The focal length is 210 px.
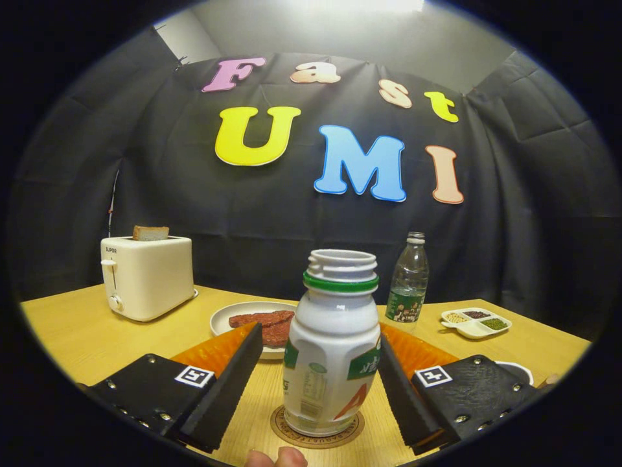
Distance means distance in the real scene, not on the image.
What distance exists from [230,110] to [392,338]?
95.0 centimetres

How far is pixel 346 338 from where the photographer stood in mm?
89

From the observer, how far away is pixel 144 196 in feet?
2.079

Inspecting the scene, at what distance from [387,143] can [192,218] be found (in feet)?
2.568

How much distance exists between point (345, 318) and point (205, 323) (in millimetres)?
316

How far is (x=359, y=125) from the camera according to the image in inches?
28.19

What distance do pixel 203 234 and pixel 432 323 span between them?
724 millimetres

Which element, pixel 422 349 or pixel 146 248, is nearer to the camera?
pixel 422 349

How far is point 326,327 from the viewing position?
0.090 meters

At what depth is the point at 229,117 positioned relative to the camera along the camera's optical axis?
2.245ft

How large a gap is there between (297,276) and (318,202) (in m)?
0.290

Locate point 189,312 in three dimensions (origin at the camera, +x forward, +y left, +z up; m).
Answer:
(0.340, 0.240, -0.172)

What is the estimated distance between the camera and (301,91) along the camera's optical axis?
718 millimetres

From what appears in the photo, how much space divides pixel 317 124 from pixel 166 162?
24.02 inches

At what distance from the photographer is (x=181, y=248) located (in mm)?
391

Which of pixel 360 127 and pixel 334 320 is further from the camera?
pixel 360 127

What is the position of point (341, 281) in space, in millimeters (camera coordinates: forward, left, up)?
(95, -14, -25)

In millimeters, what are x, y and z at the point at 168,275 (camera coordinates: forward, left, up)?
(337, 277, -89)

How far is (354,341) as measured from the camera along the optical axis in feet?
0.290

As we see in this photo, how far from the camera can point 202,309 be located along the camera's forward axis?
14.48 inches

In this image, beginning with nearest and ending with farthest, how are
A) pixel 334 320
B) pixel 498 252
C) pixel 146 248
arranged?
pixel 334 320 → pixel 146 248 → pixel 498 252

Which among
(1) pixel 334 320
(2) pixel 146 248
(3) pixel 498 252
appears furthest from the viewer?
(3) pixel 498 252
